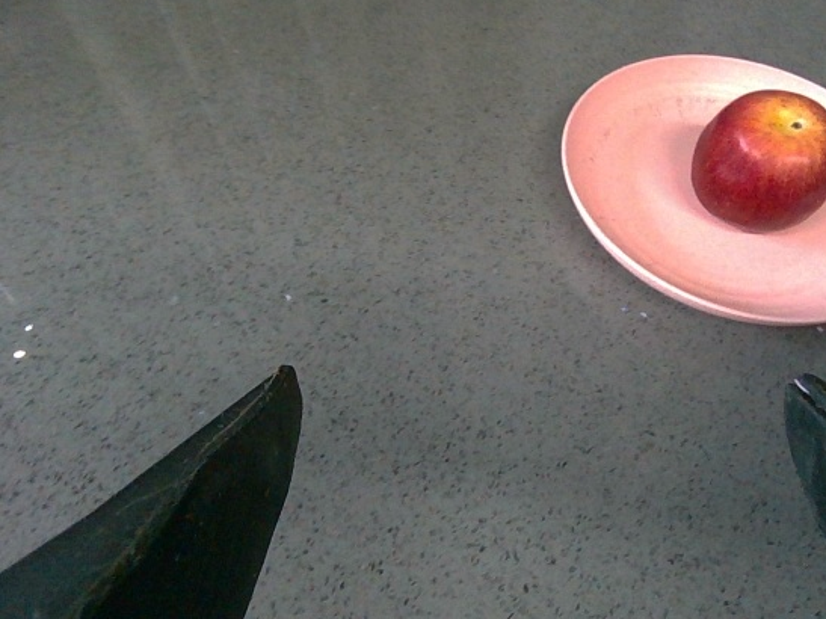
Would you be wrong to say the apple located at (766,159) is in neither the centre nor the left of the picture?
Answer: no
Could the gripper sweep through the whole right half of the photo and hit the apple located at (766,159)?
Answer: yes
